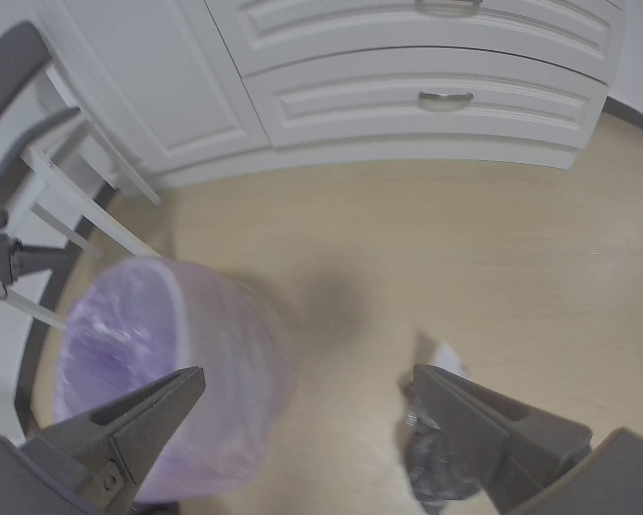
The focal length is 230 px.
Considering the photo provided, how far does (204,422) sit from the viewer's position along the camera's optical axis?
12.3 cm

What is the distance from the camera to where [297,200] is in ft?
1.738

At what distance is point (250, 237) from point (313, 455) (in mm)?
440

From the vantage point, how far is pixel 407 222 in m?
0.433

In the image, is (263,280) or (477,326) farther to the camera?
(263,280)

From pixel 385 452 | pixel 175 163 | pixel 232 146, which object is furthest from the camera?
pixel 175 163

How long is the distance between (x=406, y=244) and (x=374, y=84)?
0.311 m

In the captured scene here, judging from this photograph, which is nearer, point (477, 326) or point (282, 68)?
point (477, 326)

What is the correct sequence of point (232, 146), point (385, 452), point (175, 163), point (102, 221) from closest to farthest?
point (385, 452), point (102, 221), point (232, 146), point (175, 163)

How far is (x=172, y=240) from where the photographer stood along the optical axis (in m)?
0.568

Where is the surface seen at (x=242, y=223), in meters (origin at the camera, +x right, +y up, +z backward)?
(-0.193, 0.082, -0.532)

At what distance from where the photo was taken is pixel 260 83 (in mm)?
384

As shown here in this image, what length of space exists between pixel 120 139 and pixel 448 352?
3.141ft

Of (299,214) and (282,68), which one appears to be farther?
(299,214)

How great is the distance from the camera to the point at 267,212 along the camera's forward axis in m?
0.532

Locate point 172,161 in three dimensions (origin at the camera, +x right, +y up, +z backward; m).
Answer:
(-0.465, 0.304, -0.594)

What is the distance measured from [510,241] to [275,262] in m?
0.462

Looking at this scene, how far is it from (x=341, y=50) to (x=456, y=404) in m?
0.485

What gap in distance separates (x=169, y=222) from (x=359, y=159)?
594 millimetres

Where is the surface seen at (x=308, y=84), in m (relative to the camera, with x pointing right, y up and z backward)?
(-0.021, 0.341, -0.381)

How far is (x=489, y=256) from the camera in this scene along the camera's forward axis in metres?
0.360

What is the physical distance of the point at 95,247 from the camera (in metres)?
0.613

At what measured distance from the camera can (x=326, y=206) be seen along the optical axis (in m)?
0.498
